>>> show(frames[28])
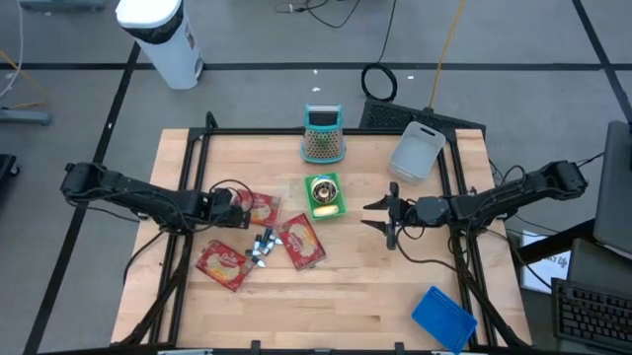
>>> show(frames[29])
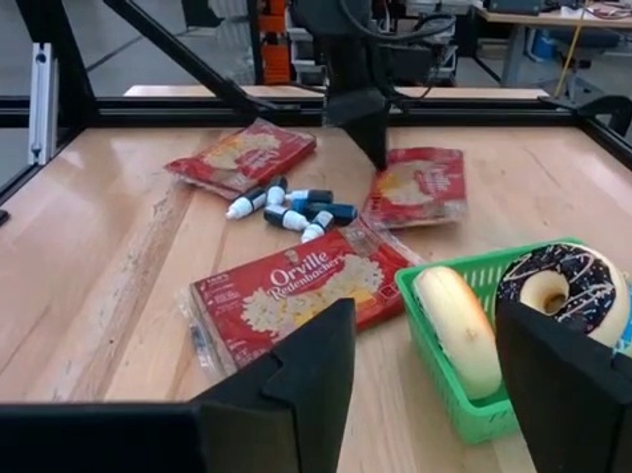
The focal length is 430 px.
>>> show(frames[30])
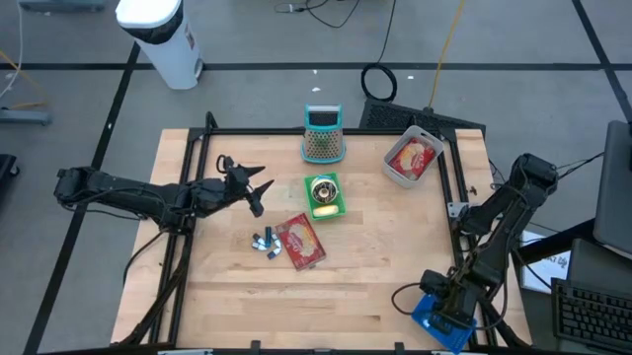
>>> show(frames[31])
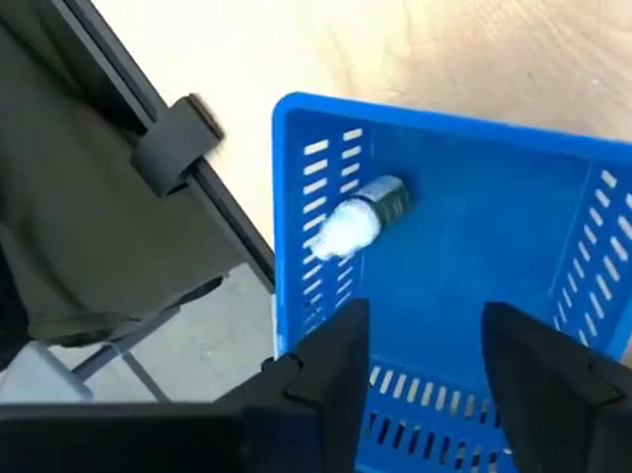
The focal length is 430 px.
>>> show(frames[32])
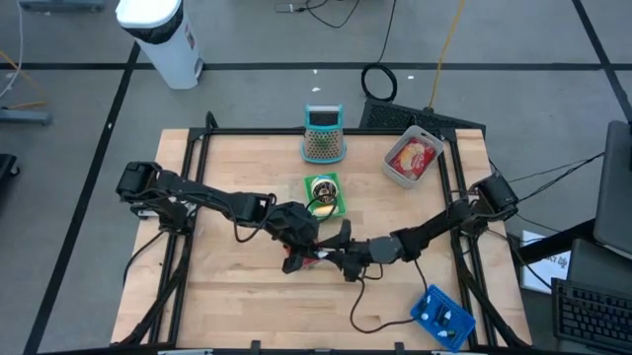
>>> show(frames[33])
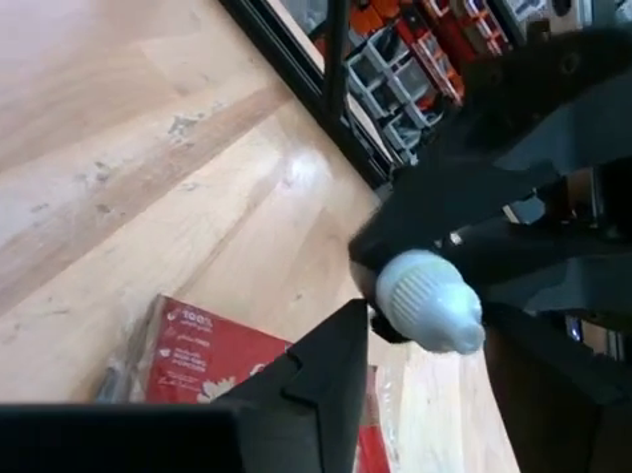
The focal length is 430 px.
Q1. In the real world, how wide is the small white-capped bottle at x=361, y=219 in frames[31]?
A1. Maybe 19 mm.

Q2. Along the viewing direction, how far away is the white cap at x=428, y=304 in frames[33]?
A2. I'd estimate 83 mm.

